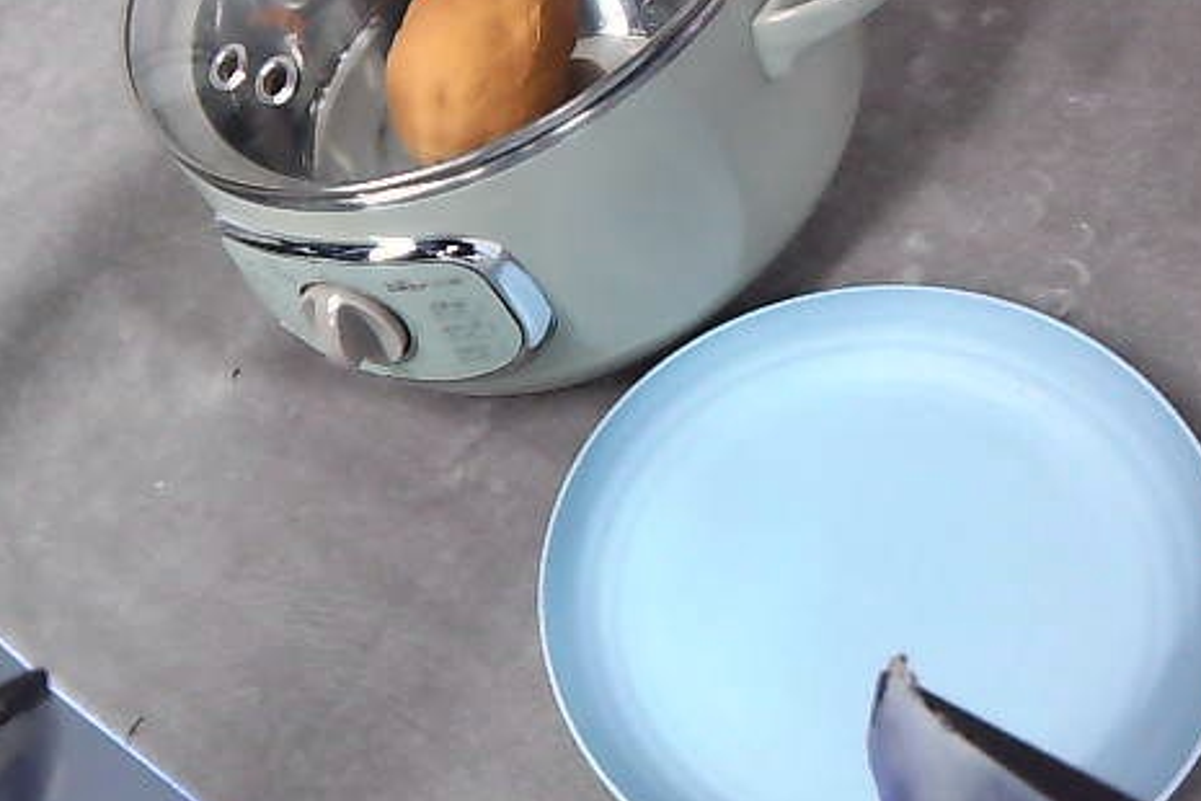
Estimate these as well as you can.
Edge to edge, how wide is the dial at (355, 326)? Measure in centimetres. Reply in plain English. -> Approximately 3.9 cm.
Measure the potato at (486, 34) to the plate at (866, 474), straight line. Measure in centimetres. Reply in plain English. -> Around 19.7 cm, point to point.
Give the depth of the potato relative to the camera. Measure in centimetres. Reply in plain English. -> Approximately 40.2 cm.
